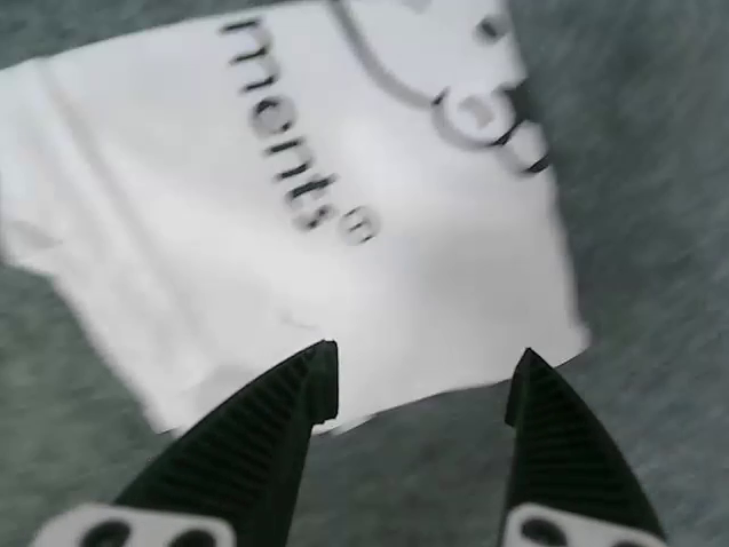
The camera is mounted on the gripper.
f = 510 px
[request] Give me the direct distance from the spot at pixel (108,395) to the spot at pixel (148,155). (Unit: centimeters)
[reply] 9.2
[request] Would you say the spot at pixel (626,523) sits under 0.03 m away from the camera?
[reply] nope
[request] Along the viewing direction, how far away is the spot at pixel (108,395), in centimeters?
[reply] 19.9
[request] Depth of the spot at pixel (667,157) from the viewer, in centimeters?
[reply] 21.6
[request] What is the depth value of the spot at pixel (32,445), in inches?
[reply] 7.8
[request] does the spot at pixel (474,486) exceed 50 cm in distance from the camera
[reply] nope
